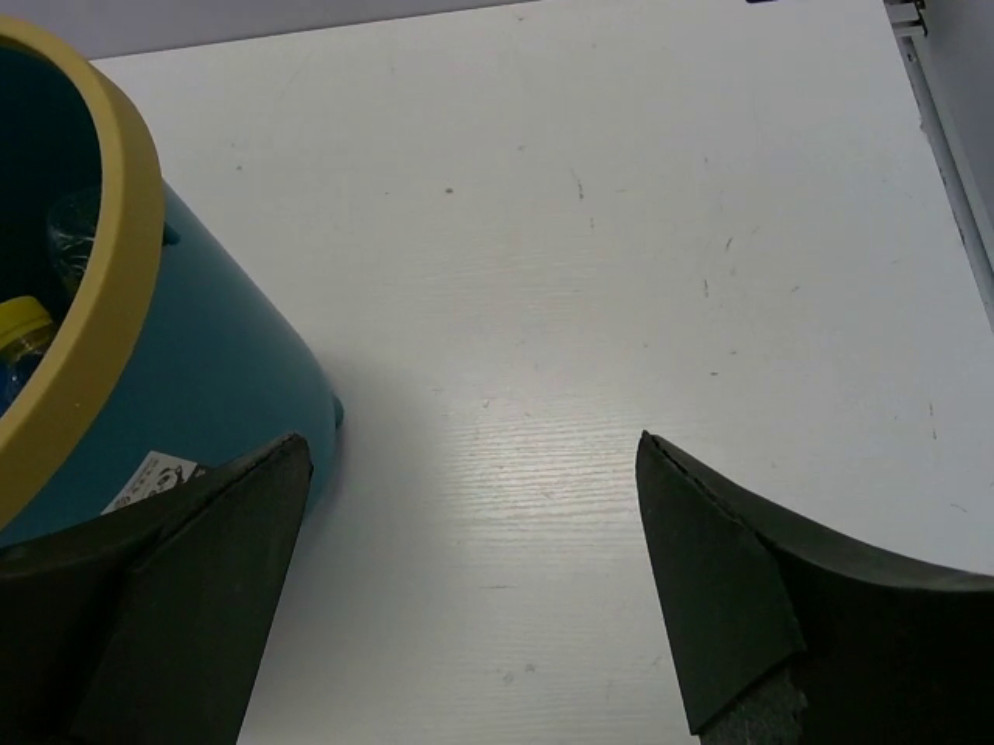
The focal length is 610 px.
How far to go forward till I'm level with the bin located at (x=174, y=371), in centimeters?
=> Approx. 7.5 cm
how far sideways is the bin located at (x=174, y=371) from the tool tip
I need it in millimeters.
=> Left 124 mm
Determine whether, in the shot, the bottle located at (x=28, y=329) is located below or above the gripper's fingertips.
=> Above
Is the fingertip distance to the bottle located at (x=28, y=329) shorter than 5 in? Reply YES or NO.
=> NO
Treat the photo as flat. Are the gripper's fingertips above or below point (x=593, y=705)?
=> Above
